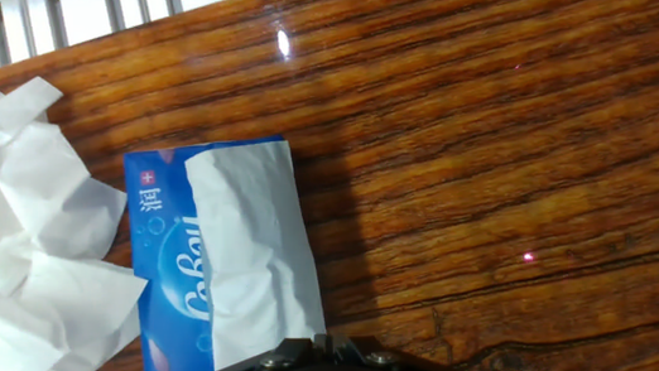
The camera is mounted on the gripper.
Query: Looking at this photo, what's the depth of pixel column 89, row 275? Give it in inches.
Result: ~13.7 inches
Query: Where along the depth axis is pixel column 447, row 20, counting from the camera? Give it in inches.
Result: ~15.0 inches
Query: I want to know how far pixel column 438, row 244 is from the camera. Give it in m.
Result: ~0.370 meters
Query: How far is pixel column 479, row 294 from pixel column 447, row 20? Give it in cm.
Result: ~18.2 centimeters
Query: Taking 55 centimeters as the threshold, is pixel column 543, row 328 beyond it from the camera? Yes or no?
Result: No
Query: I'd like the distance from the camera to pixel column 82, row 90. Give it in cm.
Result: ~38.5 centimeters
